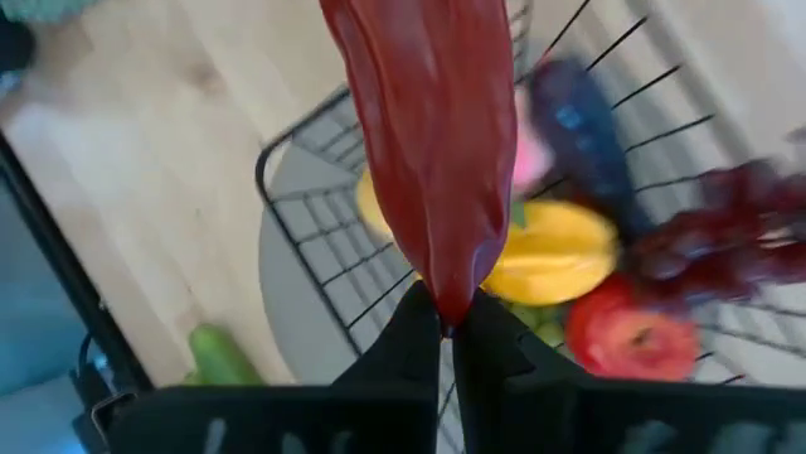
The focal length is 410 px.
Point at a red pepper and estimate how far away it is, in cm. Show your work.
Location: (433, 139)
Edge pixels: (370, 167), (516, 124)
Size in pixels = sqrt((516 - 370)^2 + (167 - 124)^2) = 152 px
Physical size: about 3.3 cm
Depth = focal length * physical size / size in pixels = 410 * 3.3 / 152 = 8.9 cm
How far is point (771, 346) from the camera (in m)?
0.301
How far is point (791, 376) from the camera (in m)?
0.300
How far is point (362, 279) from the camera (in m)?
0.350
